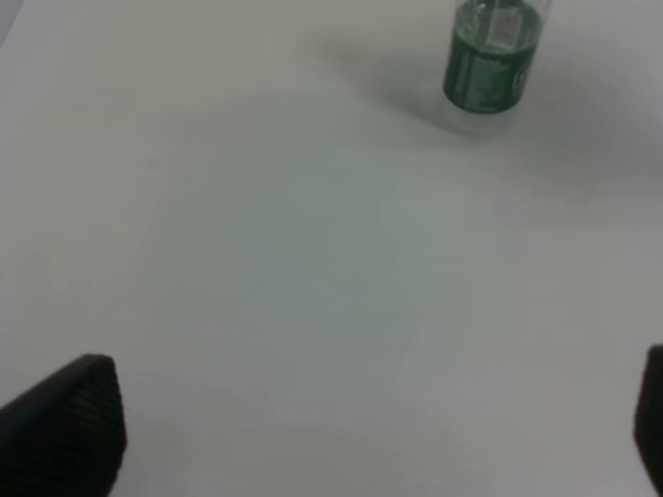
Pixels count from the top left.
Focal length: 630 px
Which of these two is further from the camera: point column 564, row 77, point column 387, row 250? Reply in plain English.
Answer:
Between point column 564, row 77 and point column 387, row 250, the more distant from the lens is point column 564, row 77.
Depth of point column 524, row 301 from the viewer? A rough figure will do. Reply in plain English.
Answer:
The estimated depth of point column 524, row 301 from the camera is 344 mm.
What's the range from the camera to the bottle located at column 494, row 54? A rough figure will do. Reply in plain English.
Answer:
The distance from the camera to the bottle located at column 494, row 54 comes out to 363 mm.
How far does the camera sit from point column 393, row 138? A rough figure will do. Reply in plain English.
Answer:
In camera coordinates, point column 393, row 138 has a depth of 410 mm.
